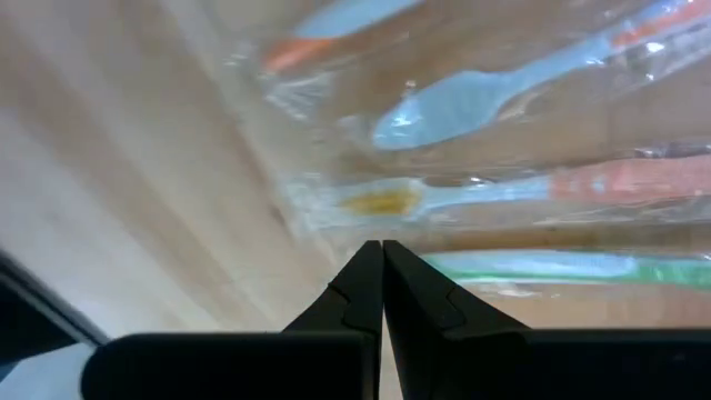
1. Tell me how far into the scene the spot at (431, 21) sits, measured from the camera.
That's 0.087 metres.
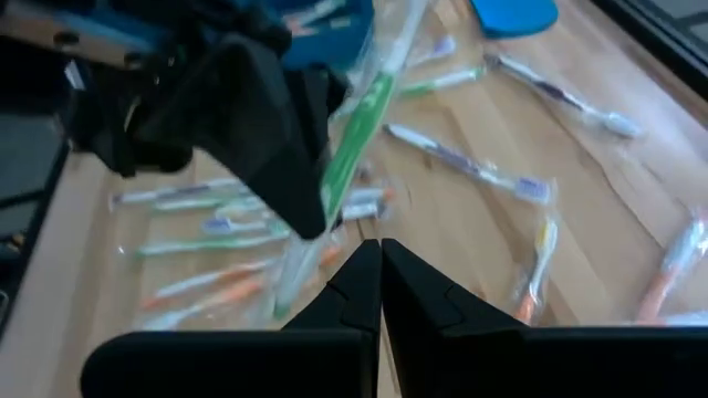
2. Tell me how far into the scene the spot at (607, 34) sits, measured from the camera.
That's 0.425 metres.
